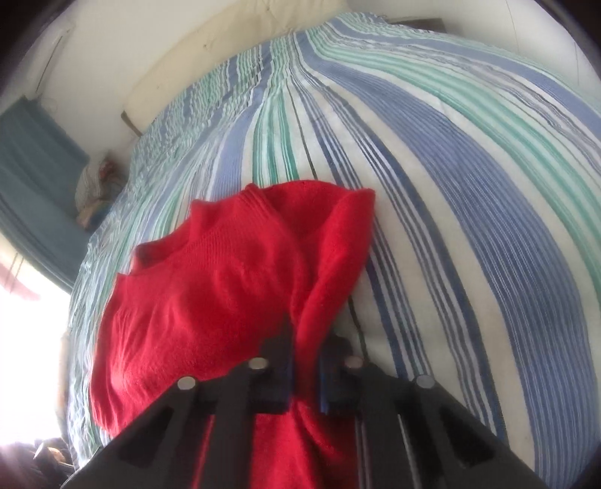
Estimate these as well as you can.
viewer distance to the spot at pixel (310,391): 8.4 centimetres
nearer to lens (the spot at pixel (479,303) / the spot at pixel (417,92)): the spot at pixel (479,303)
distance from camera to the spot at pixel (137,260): 24.8 centimetres
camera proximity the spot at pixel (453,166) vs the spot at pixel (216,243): the spot at pixel (453,166)
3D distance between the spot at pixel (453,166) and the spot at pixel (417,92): 11.1 centimetres
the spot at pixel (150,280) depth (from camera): 21.8 centimetres
